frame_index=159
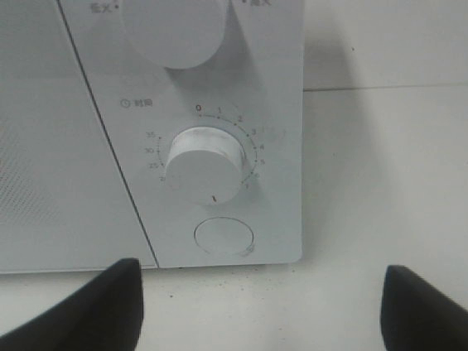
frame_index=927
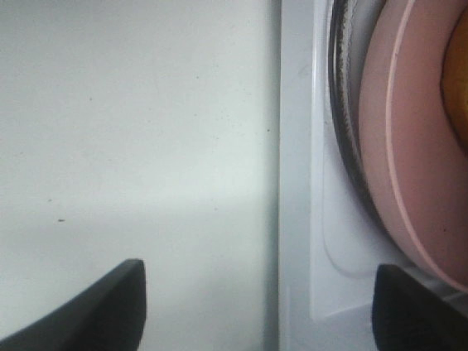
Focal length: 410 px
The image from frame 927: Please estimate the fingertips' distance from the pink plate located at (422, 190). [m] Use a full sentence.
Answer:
The Euclidean distance from the gripper fingertips to the pink plate located at (422, 190) is 0.138 meters.
